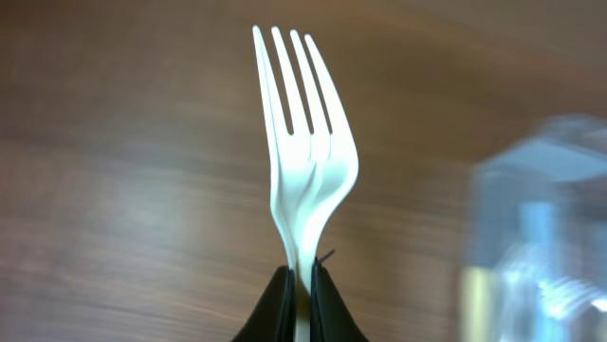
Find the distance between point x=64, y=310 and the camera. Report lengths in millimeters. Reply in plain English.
The estimated depth of point x=64, y=310 from the camera is 244 mm.
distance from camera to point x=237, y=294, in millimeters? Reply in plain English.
The depth of point x=237, y=294 is 265 mm.
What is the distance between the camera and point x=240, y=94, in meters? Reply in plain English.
In this image, the depth of point x=240, y=94 is roughly 0.313 m.
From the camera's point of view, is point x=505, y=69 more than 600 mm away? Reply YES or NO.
NO
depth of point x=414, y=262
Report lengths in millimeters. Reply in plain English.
The estimated depth of point x=414, y=262 from the camera is 295 mm.
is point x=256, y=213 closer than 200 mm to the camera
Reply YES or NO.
NO
